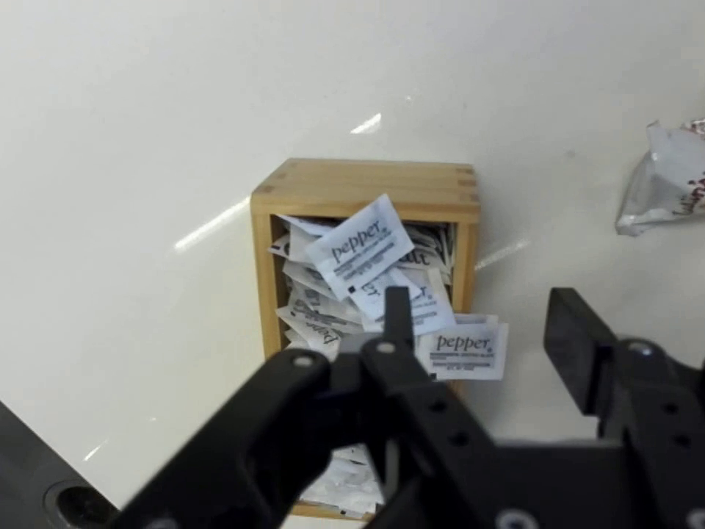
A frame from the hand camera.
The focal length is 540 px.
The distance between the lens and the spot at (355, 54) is 0.241 m.
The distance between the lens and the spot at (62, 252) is 0.308 m.
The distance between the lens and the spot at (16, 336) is 0.339 m.
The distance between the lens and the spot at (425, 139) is 0.252 m.
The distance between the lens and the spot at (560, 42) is 0.226 m.
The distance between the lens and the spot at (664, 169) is 0.206 m.
